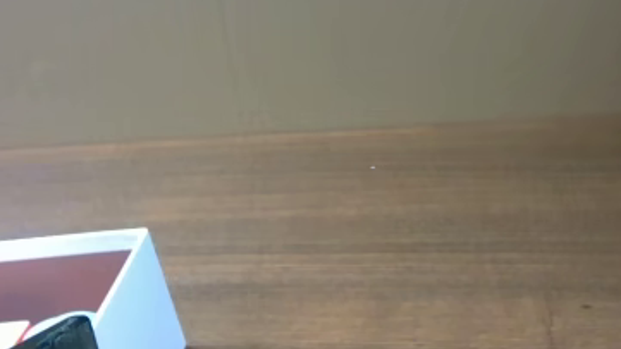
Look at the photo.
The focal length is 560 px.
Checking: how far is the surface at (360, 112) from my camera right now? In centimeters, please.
62.8 cm

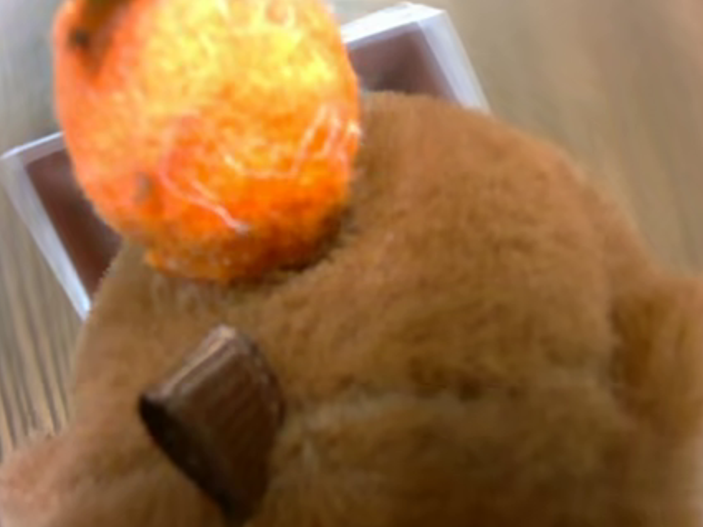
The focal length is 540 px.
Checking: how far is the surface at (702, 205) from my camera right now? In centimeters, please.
41.1 cm

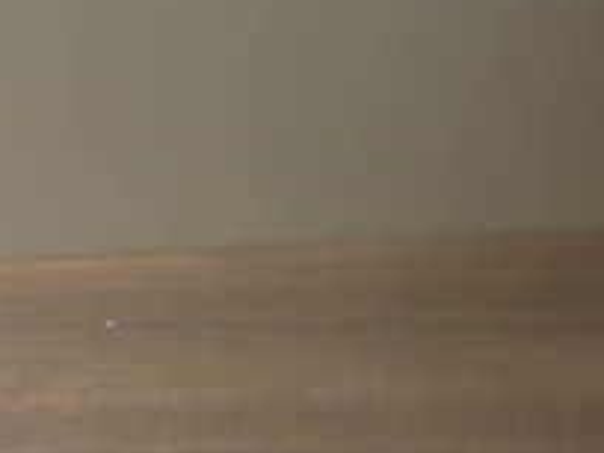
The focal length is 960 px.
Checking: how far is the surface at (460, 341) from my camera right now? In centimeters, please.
52.2 cm

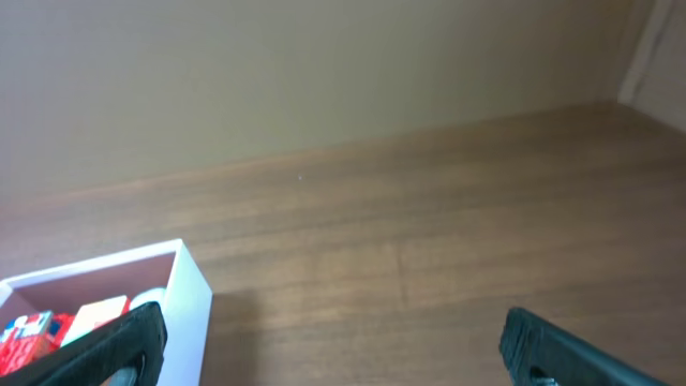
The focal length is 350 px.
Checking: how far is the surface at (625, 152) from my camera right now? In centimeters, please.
52.0 cm

